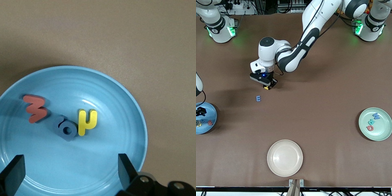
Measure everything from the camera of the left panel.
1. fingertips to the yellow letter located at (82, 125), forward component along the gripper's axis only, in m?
Measured along the approach axis, the fingertips are short of the yellow letter located at (82, 125) by 0.037 metres.
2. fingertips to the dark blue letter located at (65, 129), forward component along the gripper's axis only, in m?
Measured along the approach axis, the fingertips are short of the dark blue letter located at (65, 129) by 0.041 metres.
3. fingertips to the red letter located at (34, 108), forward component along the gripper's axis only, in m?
Measured along the approach axis, the fingertips are short of the red letter located at (34, 108) by 0.032 metres.
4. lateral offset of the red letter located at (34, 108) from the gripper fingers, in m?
Measured left/right from the fingertips, the red letter located at (34, 108) sits 0.046 metres to the left.
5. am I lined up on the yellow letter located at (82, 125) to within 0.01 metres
no
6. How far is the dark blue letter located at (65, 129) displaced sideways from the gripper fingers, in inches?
Measured left/right from the fingertips, the dark blue letter located at (65, 129) sits 0.4 inches to the left.
